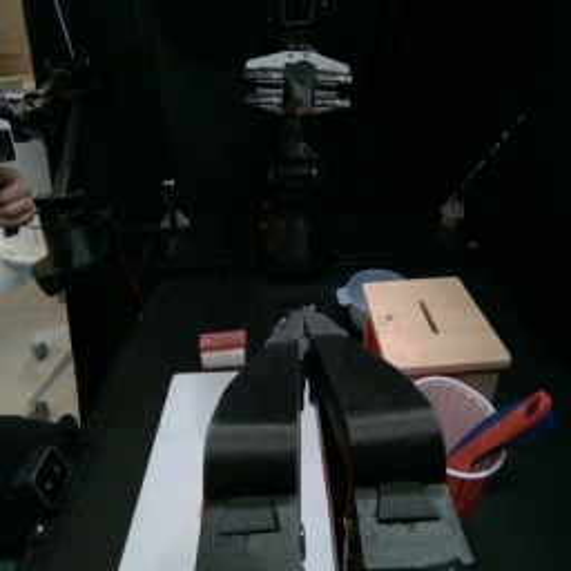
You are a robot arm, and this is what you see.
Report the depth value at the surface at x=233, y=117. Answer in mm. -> 844mm.
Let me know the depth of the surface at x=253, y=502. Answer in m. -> 0.071m.
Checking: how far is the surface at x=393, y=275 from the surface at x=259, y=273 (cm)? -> 30.2cm.
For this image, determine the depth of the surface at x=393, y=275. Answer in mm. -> 648mm.
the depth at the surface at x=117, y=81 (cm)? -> 81.9cm.
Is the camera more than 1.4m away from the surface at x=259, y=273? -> No.
